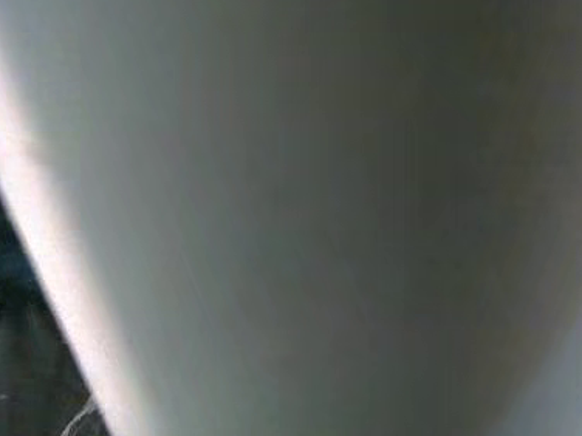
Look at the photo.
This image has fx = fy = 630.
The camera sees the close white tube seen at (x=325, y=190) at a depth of 3.6 cm.
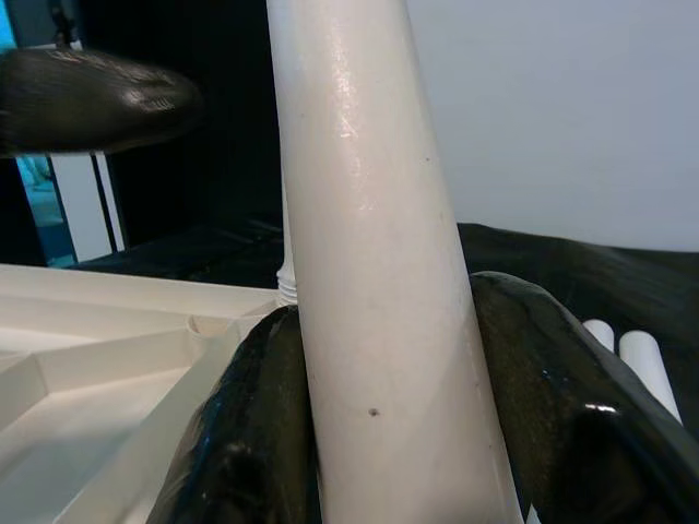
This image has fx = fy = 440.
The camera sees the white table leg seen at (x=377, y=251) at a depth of 7.8 cm.
